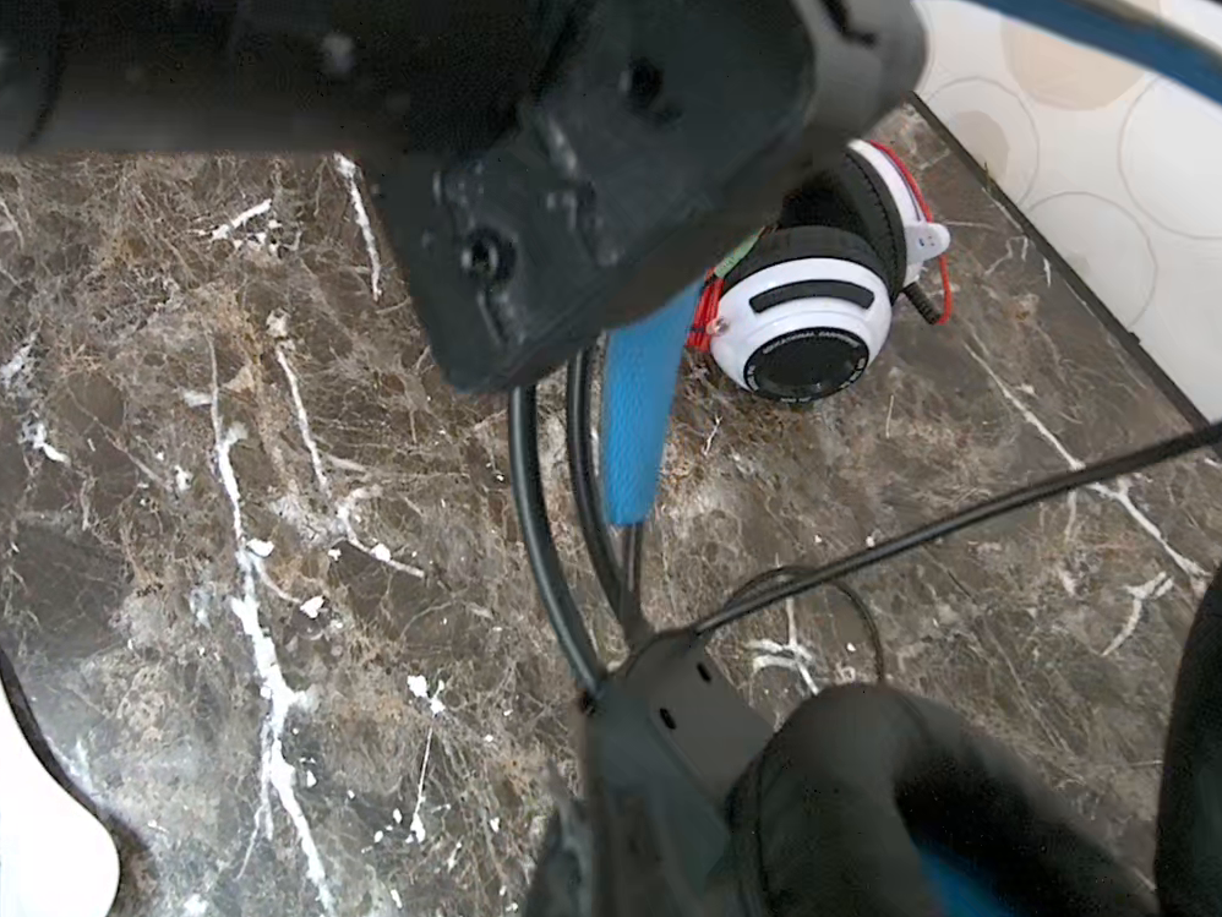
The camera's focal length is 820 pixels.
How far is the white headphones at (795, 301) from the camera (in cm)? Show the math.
Actual size ≈ 13.9 cm
Edge pixels: (715, 358), (929, 208)
Size in pixels = sqrt((929 - 715)^2 + (358 - 208)^2) = 261 px
Depth = focal length * actual size / size in pixels = 820 * 13.9 / 261 = 43.7 cm
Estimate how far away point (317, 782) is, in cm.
36.8
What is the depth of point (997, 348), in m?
0.531
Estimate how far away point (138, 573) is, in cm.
39.5
